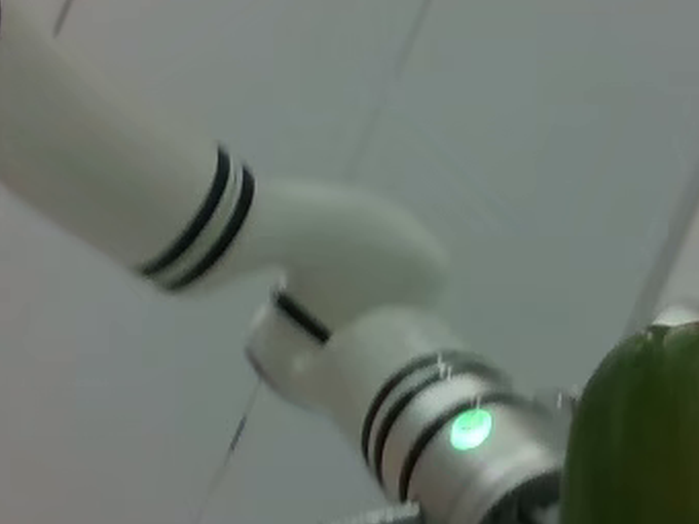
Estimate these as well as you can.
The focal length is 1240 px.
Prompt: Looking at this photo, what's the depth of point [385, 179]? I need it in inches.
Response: 48.6

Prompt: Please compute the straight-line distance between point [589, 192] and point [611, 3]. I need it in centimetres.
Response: 18.7

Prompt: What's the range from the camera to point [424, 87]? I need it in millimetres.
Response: 1237

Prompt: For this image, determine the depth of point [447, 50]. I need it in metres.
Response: 1.238

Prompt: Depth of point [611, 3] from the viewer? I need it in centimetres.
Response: 124.2

